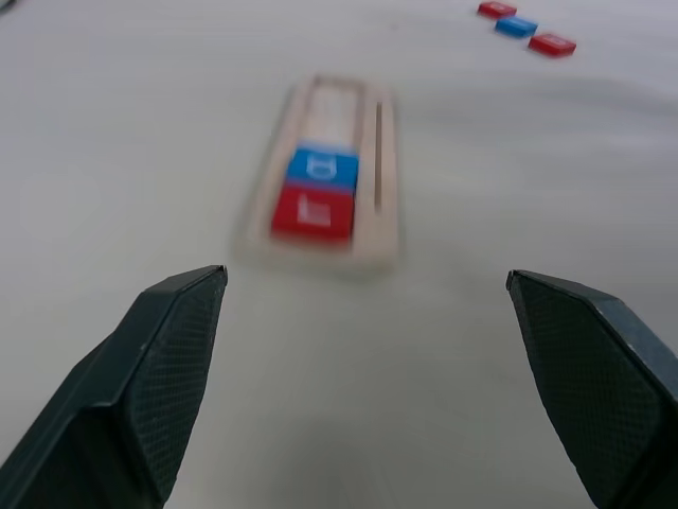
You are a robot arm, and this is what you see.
the red block @ (x=313, y=212) further than 300 mm from cam
Answer yes or no.
Answer:
No
What's the range from the camera to the blue block @ (x=323, y=168)?
Answer:
210 mm
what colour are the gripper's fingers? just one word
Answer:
black
Please determine how far apart the blue block @ (x=323, y=168) and the red block @ (x=313, y=212) are.
Answer:
34 mm
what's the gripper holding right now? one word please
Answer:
nothing
Quick check: how far is the point at (x=572, y=392) from the point at (x=367, y=109)?
Answer:
235 mm
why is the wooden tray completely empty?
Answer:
it isn't empty, there are two lettered blocks sitting in it.
